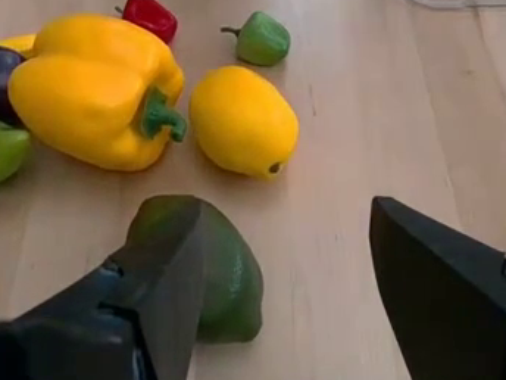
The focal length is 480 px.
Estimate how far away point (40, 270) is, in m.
0.243
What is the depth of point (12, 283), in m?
0.240
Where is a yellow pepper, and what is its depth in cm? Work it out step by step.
Location: (96, 86)
Edge pixels: (28, 58), (185, 125)
Span in pixels = sqrt((185 - 28)^2 + (125 - 58)^2) = 171 px
Real span ≈ 8.4 cm
Distance = focal length * real span / span in pixels = 480 * 8.4 / 171 = 23.6 cm
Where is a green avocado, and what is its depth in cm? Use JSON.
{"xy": [230, 321], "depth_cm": 19.8}
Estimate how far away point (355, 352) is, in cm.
22.3
